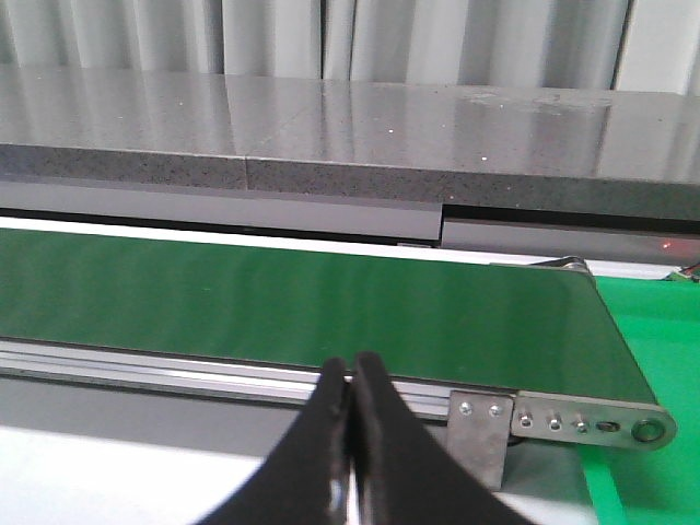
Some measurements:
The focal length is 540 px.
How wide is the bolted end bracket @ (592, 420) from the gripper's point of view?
The width across the bolted end bracket @ (592, 420) works out to 26 mm.
